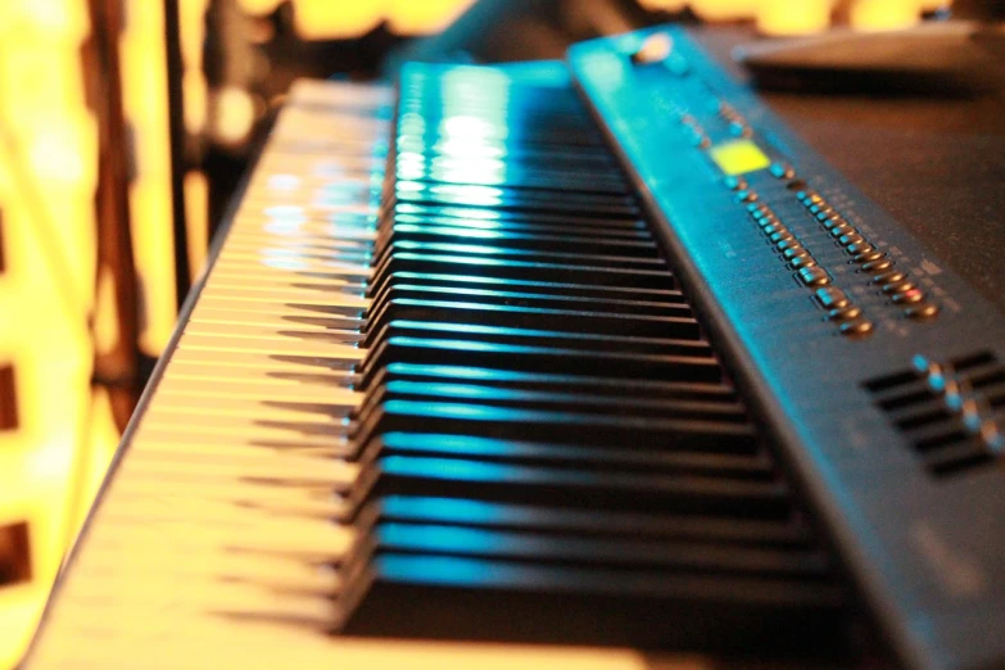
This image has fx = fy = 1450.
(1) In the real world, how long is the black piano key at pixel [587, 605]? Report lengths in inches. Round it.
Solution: 4 inches
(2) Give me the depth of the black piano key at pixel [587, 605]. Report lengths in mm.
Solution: 299 millimetres
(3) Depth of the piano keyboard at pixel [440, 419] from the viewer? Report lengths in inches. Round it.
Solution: 14 inches
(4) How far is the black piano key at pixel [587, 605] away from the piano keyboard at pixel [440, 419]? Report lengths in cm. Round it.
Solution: 7 centimetres
